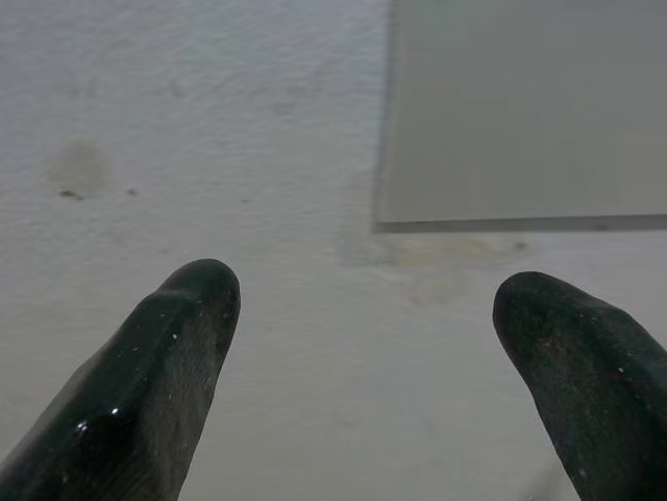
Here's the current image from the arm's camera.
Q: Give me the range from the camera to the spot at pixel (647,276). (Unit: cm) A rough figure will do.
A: It's 28 centimeters away.
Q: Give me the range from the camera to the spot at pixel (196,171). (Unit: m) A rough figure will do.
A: It's 0.20 meters away.
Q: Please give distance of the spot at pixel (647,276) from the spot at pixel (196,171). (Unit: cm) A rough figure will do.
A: Roughly 29 centimeters.
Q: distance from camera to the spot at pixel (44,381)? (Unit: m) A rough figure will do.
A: Maybe 0.23 meters.
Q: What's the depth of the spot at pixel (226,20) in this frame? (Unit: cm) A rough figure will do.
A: It's about 18 centimeters away.
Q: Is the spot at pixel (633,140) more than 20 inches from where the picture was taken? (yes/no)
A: no
